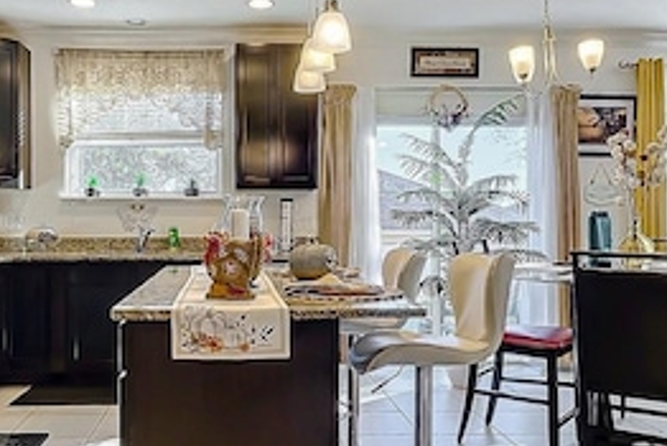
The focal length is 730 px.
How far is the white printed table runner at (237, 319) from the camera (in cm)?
196.8
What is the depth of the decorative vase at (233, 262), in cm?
225.6
